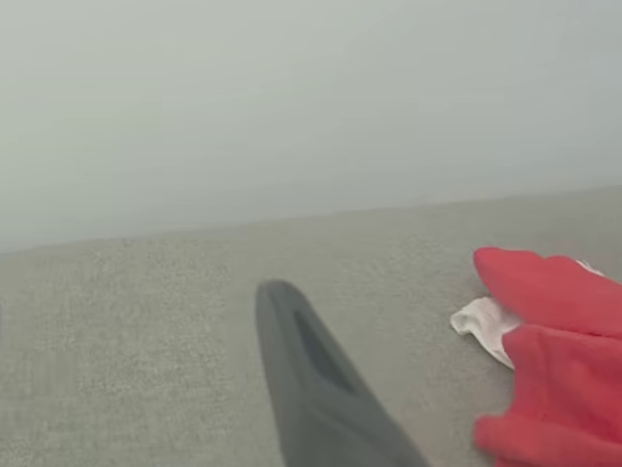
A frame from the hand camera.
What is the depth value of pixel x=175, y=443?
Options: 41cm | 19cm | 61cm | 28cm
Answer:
28cm
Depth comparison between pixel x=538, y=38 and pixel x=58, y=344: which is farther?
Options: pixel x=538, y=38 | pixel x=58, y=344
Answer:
pixel x=538, y=38
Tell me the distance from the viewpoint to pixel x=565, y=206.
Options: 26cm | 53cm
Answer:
53cm
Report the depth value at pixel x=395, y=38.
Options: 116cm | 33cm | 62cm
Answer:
62cm
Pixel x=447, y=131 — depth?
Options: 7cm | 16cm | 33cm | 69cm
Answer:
69cm
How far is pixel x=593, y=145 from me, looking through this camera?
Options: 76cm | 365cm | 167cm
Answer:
76cm
